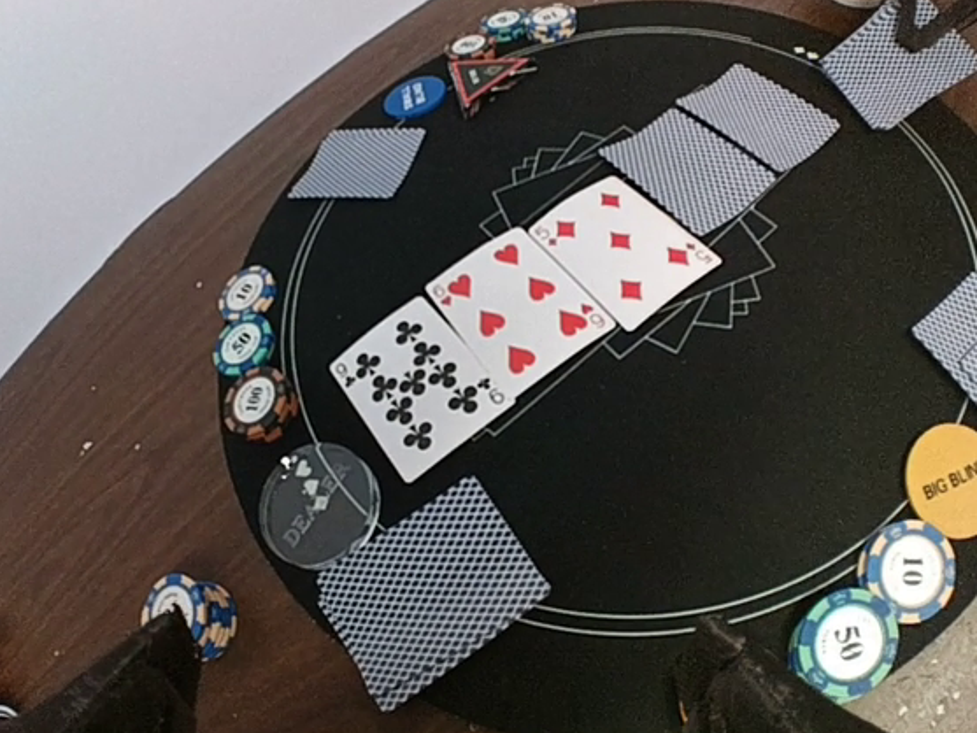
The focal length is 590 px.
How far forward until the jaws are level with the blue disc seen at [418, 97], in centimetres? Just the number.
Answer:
38
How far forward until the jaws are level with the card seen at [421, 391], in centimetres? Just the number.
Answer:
18
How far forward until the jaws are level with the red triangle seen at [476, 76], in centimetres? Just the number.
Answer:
37
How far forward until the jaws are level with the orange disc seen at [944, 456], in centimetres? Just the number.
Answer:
8
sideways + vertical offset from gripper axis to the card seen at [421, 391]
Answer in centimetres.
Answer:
left by 1 / down by 5
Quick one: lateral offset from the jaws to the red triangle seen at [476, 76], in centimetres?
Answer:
right by 3
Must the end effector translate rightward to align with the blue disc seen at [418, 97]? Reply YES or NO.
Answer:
NO.
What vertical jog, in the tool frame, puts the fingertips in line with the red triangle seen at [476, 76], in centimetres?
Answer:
up by 11
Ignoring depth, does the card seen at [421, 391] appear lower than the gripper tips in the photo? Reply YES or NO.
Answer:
NO.
